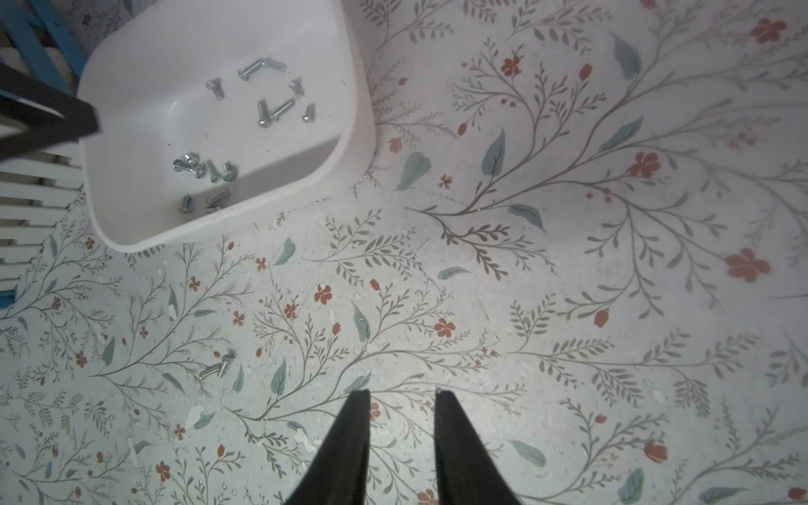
Looking at this wrist-camera photo, should the end effector go up or down to be pointed right at the small silver screw near (296, 85)? Answer: up
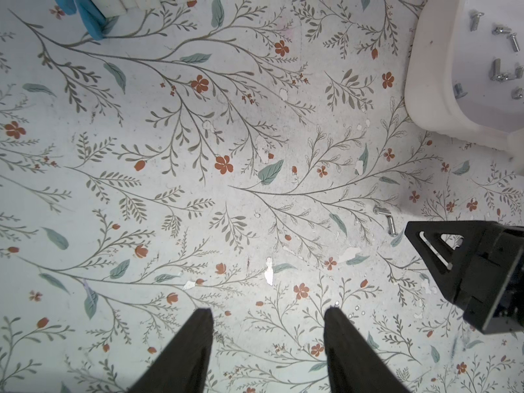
Looking at this wrist-camera photo, should the end effector go up or down to be pointed right at the small silver screw near (477, 15)? Answer: up
